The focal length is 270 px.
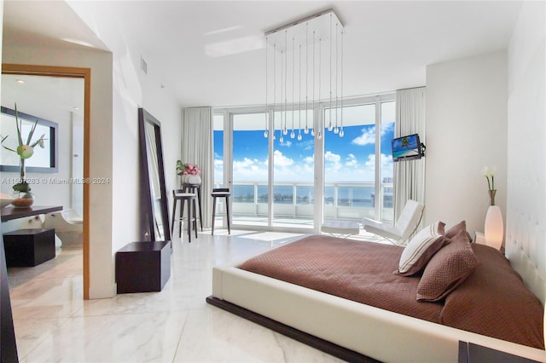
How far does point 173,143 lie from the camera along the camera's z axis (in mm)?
5406

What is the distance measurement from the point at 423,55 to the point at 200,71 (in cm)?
304

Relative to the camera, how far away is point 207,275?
306cm

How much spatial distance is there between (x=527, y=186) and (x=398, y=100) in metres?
3.23

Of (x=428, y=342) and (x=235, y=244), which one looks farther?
(x=235, y=244)

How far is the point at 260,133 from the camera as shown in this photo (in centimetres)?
607

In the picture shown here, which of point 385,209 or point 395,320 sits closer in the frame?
point 395,320

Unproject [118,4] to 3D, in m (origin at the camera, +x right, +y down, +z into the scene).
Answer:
(-1.39, -1.59, 2.41)

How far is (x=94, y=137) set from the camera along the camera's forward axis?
8.08ft

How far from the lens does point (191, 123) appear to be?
5.88m

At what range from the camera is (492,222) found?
2.87 m

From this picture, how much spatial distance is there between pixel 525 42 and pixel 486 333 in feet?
7.60

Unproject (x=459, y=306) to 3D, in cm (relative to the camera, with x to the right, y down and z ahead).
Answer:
(98, 65, 140)

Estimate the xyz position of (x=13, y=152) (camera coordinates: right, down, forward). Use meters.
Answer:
(-3.07, -0.35, 3.17)

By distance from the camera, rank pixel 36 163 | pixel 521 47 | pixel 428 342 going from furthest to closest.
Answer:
pixel 36 163, pixel 521 47, pixel 428 342

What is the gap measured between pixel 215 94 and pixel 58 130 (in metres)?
2.48

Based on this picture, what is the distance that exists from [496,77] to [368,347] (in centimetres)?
353

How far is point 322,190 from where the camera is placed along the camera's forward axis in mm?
5438

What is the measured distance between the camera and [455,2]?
2.40 m

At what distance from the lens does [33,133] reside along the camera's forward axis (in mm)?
3352

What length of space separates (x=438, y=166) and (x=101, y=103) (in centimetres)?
403

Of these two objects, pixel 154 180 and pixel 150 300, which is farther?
pixel 154 180

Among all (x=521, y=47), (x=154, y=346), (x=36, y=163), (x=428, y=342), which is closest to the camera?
(x=428, y=342)
